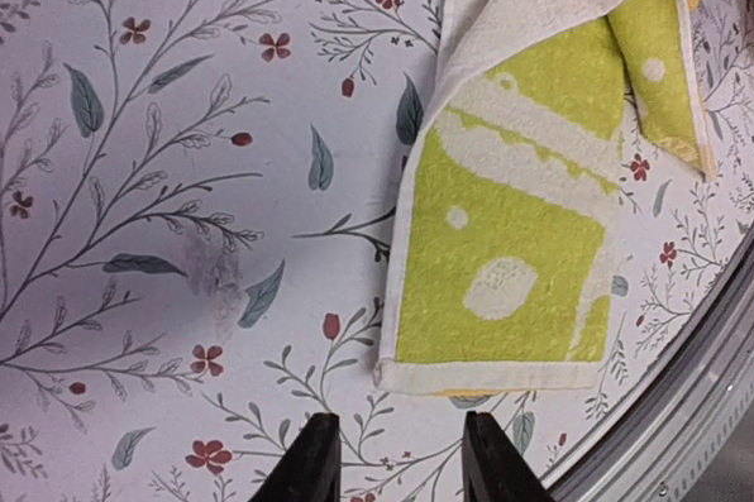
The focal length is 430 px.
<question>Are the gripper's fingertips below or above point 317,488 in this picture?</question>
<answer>Above.</answer>
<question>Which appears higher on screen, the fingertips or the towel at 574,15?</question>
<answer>The towel at 574,15.</answer>
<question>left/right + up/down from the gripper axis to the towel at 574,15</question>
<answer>Right: 0.092m and up: 0.096m.</answer>
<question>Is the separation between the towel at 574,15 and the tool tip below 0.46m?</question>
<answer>Yes.</answer>
